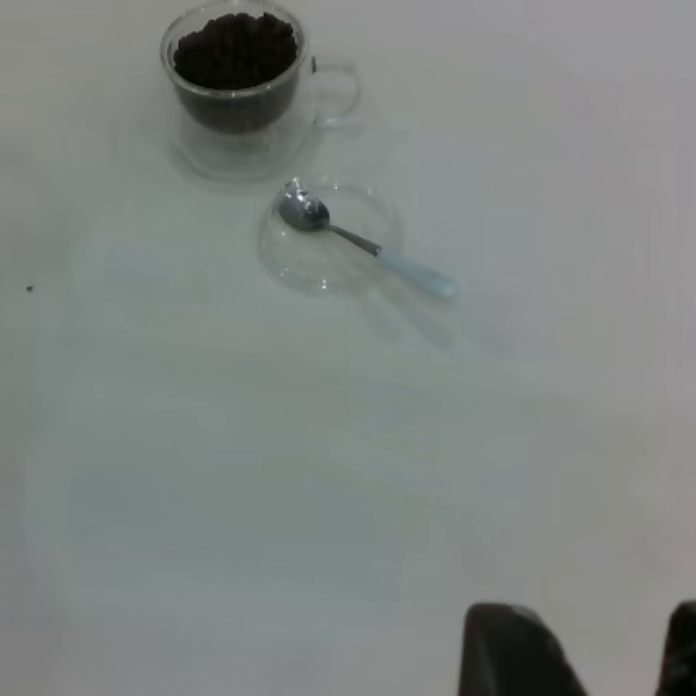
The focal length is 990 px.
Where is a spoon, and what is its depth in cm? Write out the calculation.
Location: (302, 212)
Endpoints: (283, 196), (443, 298)
Size in pixels = sqrt((443 - 283)**2 + (298 - 196)**2) = 190 px
True size ~ 11.6 cm
Distance from the camera = focal length * true size / size in pixels = 990 * 11.6 / 190 = 60.4 cm
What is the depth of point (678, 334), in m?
0.537
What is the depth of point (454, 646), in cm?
45.9
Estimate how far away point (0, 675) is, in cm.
47.1
